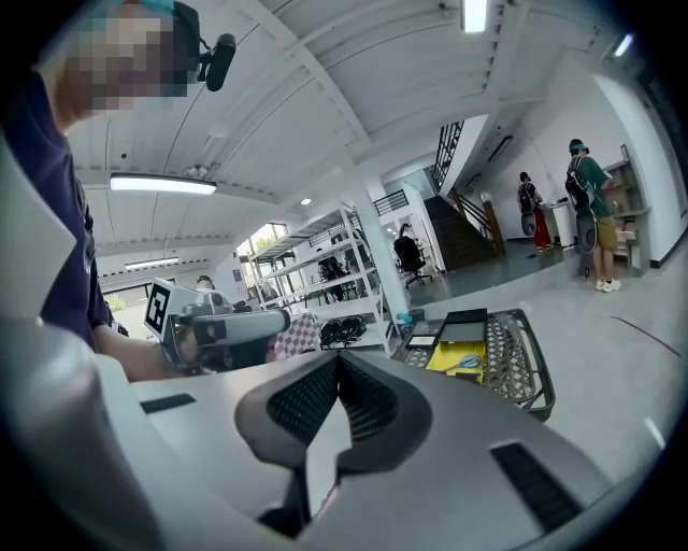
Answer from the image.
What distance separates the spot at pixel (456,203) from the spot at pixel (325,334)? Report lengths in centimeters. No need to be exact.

Roughly 592 cm in a straight line.

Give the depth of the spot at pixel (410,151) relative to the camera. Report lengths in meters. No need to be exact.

5.86 m from the camera.

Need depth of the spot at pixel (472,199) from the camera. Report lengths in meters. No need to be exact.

About 5.23 m from the camera.

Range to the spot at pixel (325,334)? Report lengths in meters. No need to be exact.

Roughly 2.32 m.

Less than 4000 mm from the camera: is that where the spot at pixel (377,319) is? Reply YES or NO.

YES

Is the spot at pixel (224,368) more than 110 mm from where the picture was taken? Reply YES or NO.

YES

